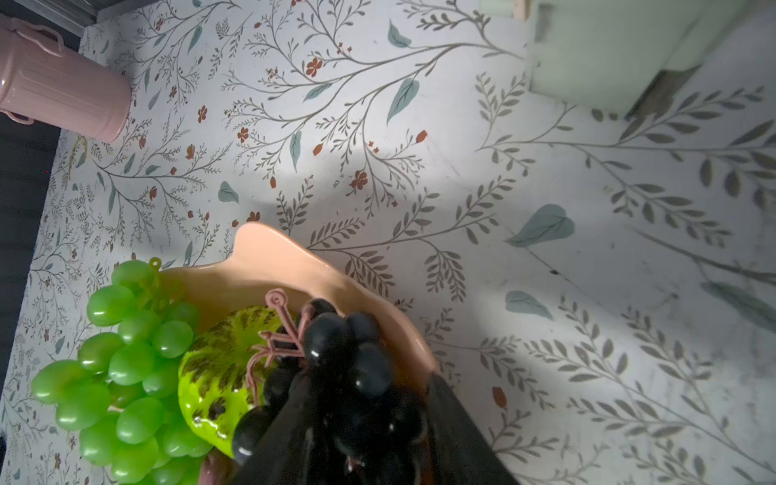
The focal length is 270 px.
**Question:** How far forward is the bumpy lime-green fruit at pixel column 214, row 396, measured from the fingertips along where the gripper points? Round it.
**Answer:** 2 centimetres

**Question:** Is the salmon-pink fruit bowl at pixel column 268, row 263 still farther away than 5 centimetres along the line the tool tip is pointing?
Options: No | Yes
**Answer:** Yes

**Question:** Vertically, in the gripper's view, how far is the bumpy lime-green fruit at pixel column 214, row 396 from the jaws' center line?
Options: down: 3 centimetres | up: 3 centimetres
**Answer:** down: 3 centimetres

